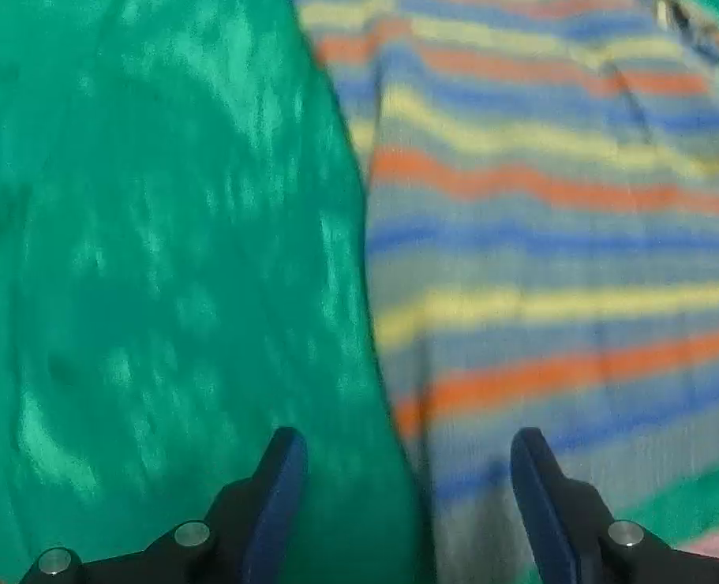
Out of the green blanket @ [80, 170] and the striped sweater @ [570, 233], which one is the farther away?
The striped sweater
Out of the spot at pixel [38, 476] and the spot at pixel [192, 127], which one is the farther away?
The spot at pixel [192, 127]
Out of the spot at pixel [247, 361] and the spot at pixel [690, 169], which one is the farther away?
The spot at pixel [690, 169]
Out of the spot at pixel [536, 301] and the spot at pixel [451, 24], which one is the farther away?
The spot at pixel [451, 24]
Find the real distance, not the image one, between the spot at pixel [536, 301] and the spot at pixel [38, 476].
0.162 metres
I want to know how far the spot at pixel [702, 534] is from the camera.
0.126 metres
